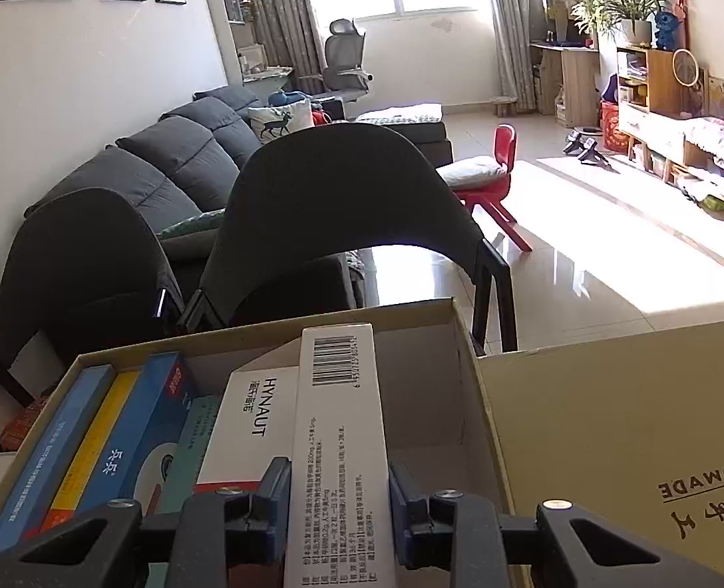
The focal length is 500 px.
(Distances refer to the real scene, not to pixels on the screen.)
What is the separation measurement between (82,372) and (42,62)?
4.870 ft

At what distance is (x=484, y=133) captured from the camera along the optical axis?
3818 mm

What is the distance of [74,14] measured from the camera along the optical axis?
4.557 feet

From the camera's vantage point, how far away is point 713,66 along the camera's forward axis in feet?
6.98

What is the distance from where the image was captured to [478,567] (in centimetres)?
6.6

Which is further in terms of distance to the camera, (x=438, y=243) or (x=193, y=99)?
(x=193, y=99)

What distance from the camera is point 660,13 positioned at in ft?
7.63

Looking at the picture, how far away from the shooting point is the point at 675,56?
7.632ft

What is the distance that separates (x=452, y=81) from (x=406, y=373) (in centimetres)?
456.0

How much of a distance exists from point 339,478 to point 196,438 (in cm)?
15.9

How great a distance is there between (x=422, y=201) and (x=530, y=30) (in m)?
4.28

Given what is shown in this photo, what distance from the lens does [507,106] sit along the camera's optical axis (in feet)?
14.40

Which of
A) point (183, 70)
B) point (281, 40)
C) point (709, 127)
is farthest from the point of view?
point (281, 40)

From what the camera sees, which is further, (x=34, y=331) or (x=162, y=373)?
(x=34, y=331)

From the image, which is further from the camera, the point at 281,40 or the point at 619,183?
the point at 281,40

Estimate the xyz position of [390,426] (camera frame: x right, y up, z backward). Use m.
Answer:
(0.018, -0.082, -0.304)

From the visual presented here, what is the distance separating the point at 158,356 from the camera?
0.897 feet

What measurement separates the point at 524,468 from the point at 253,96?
330.0 cm

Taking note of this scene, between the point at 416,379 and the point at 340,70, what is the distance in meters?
4.10

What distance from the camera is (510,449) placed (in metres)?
0.26

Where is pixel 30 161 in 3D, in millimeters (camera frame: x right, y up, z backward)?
(-927, 410, -1153)

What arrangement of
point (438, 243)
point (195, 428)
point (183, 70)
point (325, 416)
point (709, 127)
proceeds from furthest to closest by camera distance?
point (183, 70)
point (709, 127)
point (438, 243)
point (195, 428)
point (325, 416)

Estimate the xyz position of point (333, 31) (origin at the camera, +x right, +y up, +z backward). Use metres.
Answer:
(-0.217, 2.282, -3.878)
